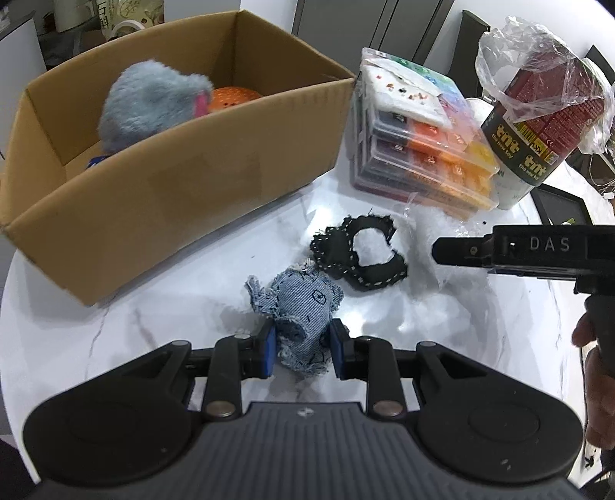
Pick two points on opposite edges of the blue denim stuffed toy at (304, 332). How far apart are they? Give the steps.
Physical span ≈ 6.1 cm
Edges: (288, 268), (316, 374)
Span in pixels = √((316 − 288)² + (374 − 268)²) = 110 px
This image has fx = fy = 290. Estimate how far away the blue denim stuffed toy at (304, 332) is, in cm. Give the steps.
Distance = focal length × physical span / span in pixels = 290 × 6.1 / 110 = 16.1 cm
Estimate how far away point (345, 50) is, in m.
1.352
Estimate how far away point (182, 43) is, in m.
0.175
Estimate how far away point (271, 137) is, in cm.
13.7
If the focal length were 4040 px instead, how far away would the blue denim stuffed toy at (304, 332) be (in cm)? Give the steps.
Distance = focal length × physical span / span in pixels = 4040 × 6.1 / 110 = 224.0 cm
